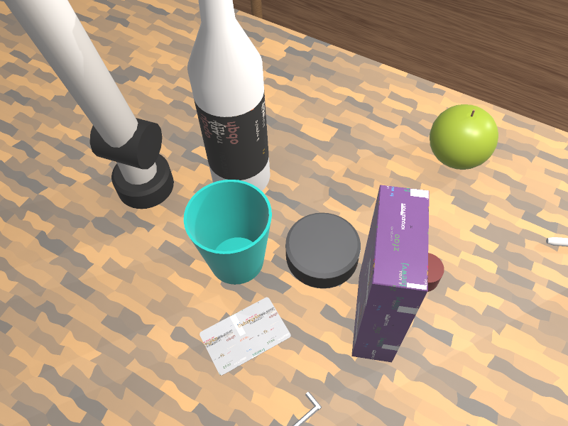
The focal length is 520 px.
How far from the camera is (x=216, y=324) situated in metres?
0.574

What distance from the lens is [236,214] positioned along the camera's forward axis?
0.599m

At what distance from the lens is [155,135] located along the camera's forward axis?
1.965 feet

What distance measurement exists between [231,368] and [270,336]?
0.176ft

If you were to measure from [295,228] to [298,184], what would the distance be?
3.72 inches

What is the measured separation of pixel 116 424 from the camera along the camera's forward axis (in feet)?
1.708

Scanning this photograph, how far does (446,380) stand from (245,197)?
0.285 meters

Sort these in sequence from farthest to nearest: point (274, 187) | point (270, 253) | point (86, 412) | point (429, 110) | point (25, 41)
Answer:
point (25, 41) → point (429, 110) → point (274, 187) → point (270, 253) → point (86, 412)

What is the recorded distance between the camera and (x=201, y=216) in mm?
571

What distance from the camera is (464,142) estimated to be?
0.627 m

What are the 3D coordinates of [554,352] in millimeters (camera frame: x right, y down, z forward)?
(285, 147, 551)

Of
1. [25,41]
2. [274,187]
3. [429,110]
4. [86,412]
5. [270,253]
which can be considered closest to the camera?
[86,412]

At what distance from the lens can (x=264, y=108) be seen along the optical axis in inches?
22.57

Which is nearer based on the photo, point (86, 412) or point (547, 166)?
point (86, 412)

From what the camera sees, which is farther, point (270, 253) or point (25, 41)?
point (25, 41)

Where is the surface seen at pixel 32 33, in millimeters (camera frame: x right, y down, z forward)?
(-201, -144, 418)

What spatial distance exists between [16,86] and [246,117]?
0.442 m

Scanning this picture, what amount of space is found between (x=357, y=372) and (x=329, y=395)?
3.8 cm

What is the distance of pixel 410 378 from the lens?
1.770 ft

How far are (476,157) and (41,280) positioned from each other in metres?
0.537

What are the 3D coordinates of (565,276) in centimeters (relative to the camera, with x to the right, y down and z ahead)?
(32.2, 7.3, 59.8)

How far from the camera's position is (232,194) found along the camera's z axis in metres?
0.573

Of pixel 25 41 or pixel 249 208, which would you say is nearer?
pixel 249 208
